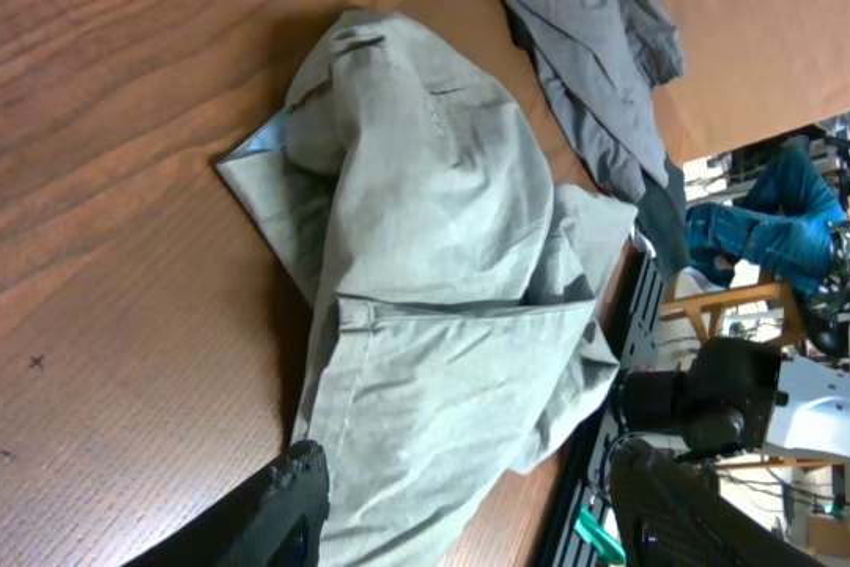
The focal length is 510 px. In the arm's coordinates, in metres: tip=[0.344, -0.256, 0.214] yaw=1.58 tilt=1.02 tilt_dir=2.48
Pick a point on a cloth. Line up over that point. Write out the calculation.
Cloth: pixel (449, 257)
Going straight down, the gripper lands at: (145, 437)
Error right in the image ≈ 0.124 m
Error up in the image ≈ 0.105 m
Image right, in the arm's axes = (cos(yaw), sin(yaw)) = (cos(1.58), sin(1.58)) = (-0.009, 1.000)
Image up, in the arm's axes = (-sin(yaw), cos(yaw)) = (-1.000, -0.009)
Move = error right × image right + error up × image up = 0.124 × (-0.009, 1.000) + 0.105 × (-1.000, -0.009) = (-0.106, 0.123) m
Goal = tip + move = (0.344, -0.256) + (-0.106, 0.123) = (0.238, -0.133) m
Distance to move = √((-0.106)² + 0.123²) = 0.162 m
Lined up to begin with (within 0.02 m)? 0.162 ≥ 0.02, so no
